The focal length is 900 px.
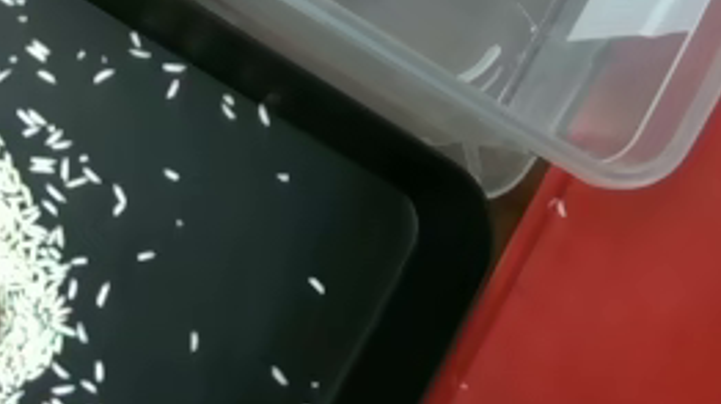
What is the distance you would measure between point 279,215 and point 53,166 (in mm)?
71

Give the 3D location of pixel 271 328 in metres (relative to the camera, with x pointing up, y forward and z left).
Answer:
(-0.039, 0.291, 0.028)

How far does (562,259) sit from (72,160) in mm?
167

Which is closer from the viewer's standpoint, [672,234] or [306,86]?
[306,86]

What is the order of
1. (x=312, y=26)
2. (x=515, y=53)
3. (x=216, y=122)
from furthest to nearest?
(x=515, y=53) > (x=216, y=122) > (x=312, y=26)

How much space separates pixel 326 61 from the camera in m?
0.262

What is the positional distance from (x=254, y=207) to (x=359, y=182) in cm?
3.5

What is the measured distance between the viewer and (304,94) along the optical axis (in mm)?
273

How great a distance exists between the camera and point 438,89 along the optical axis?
0.200 meters

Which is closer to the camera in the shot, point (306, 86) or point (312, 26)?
point (312, 26)

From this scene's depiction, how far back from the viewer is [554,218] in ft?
1.032

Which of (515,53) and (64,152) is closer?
(64,152)

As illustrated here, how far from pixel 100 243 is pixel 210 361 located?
0.165ft

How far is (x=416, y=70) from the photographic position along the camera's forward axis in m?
0.200

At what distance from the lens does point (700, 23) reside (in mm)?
224

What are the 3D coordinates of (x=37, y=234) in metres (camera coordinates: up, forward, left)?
(-0.009, 0.270, 0.096)

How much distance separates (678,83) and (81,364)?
189 mm

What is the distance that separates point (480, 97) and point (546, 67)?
100mm

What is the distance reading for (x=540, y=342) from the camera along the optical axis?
31.5cm

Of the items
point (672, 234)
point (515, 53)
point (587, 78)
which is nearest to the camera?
point (587, 78)

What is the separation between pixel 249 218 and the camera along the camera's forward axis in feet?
0.943

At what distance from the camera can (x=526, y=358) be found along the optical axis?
314mm

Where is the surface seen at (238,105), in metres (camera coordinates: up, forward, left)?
(0.031, 0.284, 0.039)
